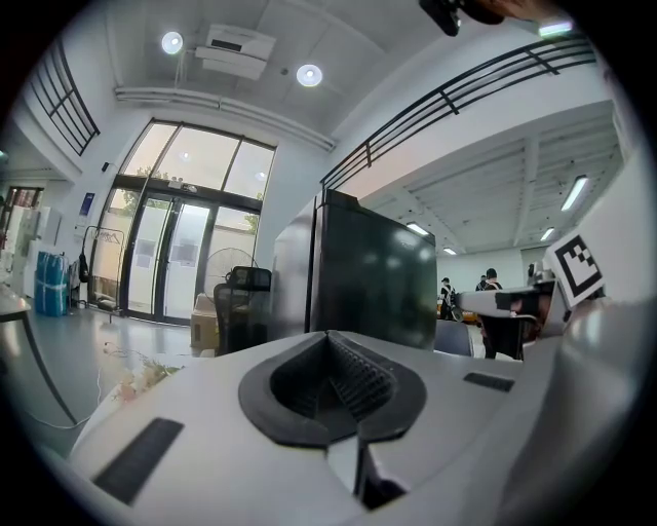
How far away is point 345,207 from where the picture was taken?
0.270 m

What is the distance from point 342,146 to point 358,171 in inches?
66.34

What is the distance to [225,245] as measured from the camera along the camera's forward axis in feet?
9.414

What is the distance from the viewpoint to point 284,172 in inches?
136.23

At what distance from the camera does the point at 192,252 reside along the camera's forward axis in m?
2.487

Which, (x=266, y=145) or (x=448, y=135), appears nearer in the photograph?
(x=448, y=135)

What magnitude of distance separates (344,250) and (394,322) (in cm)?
19.2

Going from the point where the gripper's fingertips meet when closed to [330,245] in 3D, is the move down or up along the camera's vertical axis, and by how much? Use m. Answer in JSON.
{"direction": "up", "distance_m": 0.071}

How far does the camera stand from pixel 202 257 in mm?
2587

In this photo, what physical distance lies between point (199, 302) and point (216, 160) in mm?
3157

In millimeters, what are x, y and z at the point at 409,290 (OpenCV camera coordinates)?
(192, 80, 332)

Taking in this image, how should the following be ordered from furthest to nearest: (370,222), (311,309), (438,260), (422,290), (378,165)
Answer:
(438,260)
(378,165)
(422,290)
(370,222)
(311,309)

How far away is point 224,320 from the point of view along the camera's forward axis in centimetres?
90.8

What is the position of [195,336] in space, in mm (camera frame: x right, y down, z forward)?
(-1886, 1162, 1678)

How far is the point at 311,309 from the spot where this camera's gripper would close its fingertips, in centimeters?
13.2

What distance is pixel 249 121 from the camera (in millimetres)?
2922

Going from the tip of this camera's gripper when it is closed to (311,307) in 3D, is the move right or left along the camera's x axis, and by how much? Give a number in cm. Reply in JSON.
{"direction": "left", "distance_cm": 3.2}

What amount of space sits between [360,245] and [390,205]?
303.0 centimetres

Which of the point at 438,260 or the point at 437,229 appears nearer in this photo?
the point at 437,229

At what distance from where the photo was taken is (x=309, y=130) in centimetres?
342.0

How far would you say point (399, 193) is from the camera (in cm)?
221.5

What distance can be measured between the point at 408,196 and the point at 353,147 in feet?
6.012

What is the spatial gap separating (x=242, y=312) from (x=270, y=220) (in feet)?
8.335

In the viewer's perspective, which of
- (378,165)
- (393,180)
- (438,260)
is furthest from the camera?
(438,260)

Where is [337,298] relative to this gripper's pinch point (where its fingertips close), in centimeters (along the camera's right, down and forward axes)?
(0.8, 1.4, 13.0)

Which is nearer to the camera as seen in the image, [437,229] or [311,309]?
[311,309]

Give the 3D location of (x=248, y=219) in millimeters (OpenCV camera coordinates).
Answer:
(-1723, -808, 3173)
